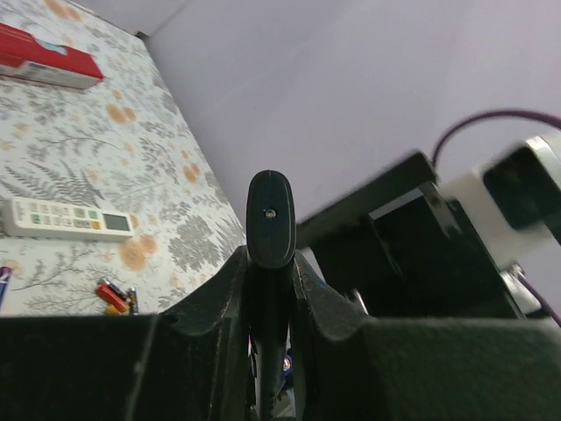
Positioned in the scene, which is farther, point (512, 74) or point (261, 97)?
point (261, 97)

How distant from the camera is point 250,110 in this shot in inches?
32.27

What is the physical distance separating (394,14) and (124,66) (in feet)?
1.84

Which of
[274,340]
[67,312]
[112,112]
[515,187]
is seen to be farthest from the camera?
[112,112]

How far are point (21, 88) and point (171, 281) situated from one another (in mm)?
316

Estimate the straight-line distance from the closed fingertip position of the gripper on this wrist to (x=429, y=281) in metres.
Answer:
0.12

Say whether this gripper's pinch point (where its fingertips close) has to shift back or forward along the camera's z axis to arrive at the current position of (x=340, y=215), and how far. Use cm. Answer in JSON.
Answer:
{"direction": "forward", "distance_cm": 6.2}

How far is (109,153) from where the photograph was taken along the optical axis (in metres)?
0.52

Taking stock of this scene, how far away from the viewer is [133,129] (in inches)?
23.78

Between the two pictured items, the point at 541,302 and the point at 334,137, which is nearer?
the point at 541,302

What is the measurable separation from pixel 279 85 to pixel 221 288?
0.77 metres

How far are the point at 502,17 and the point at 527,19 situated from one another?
0.137 ft

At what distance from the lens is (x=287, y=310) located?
106 millimetres

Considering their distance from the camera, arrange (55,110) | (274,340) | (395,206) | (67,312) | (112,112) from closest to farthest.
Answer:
(274,340), (395,206), (67,312), (55,110), (112,112)

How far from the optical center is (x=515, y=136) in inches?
26.51

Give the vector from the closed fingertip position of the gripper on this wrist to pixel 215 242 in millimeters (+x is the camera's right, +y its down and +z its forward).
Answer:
(-112, 38, 518)

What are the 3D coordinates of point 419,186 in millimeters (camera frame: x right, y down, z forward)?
(85, -16, 199)

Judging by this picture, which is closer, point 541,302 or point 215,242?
point 541,302

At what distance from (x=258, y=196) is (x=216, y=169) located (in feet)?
2.52

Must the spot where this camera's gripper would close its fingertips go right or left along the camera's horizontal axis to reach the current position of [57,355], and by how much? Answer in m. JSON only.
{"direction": "left", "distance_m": 0.018}

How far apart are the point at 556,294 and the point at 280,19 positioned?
0.81 m

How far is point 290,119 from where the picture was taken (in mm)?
797

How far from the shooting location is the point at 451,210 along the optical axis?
0.21 m

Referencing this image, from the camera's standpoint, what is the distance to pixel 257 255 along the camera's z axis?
0.09 meters

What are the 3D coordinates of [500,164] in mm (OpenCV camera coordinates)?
(127, -27, 189)

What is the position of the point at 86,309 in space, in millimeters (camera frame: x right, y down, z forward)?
(-200, 102, 363)

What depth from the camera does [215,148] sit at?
2.807ft
